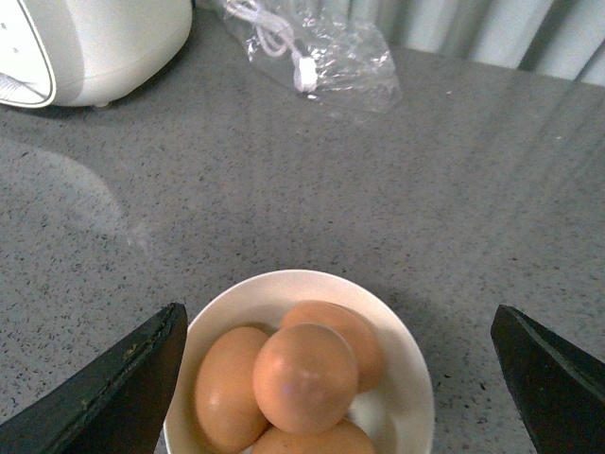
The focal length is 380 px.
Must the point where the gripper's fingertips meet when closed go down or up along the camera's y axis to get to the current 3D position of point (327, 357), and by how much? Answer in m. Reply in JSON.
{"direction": "down", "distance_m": 0.025}

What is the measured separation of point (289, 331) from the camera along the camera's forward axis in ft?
0.482

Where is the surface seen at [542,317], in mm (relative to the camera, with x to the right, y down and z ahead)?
(159, 57, 249)

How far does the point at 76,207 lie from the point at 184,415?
188 millimetres

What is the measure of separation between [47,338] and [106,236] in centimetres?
7.5

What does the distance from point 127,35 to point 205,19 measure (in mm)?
204

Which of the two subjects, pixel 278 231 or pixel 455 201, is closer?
pixel 278 231

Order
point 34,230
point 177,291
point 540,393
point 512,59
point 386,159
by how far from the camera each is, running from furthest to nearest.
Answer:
point 512,59
point 386,159
point 34,230
point 177,291
point 540,393

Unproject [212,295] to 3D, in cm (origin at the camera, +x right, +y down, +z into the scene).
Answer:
(-5.8, 4.1, 23.9)

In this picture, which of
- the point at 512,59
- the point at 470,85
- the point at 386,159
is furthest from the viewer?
the point at 512,59

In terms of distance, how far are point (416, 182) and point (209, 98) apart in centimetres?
21.4

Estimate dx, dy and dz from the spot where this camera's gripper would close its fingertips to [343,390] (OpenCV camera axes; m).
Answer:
(0.007, 0.038, 0.042)

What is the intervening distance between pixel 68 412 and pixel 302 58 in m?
0.371

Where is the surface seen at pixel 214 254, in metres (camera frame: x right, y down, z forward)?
(-0.061, 0.016, 0.258)

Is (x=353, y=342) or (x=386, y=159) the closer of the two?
(x=353, y=342)

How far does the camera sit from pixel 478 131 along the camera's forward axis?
0.372 metres

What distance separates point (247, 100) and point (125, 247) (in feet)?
0.635

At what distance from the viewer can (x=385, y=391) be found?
0.624ft

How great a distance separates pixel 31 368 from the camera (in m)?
0.205

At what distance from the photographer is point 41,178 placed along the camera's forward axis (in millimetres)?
290

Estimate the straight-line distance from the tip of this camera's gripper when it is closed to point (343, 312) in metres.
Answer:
0.095

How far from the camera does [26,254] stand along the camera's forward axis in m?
0.248

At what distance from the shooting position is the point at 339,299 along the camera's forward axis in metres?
0.197

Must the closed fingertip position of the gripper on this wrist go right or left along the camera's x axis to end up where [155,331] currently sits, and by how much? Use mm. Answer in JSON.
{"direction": "left", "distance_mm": 41}

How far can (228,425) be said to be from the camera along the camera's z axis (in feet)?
0.528

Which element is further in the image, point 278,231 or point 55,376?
point 278,231

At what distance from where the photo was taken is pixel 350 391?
14.4 centimetres
